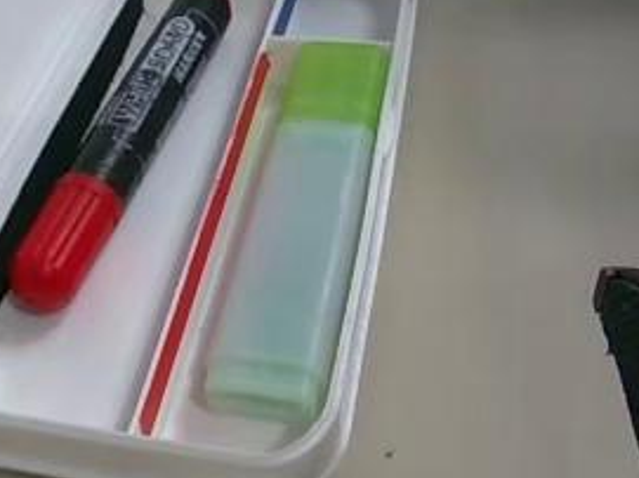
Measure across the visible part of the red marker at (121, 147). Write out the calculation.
Real span ≈ 1.7 cm
Endpoints: (91, 130), (148, 163)
Span in pixels = √((148 − 91)² + (163 − 130)²) = 66 px
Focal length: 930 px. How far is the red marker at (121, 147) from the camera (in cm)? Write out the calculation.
Distance from the camera = focal length × real span ÷ span in pixels = 930 × 1.7 ÷ 66 = 24.0 cm
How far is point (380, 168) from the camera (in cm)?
22.2
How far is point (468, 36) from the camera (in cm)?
28.1
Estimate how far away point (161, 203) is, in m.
0.239
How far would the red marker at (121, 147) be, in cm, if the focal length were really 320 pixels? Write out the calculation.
Distance from the camera = focal length × real span ÷ span in pixels = 320 × 1.7 ÷ 66 = 8.2 cm
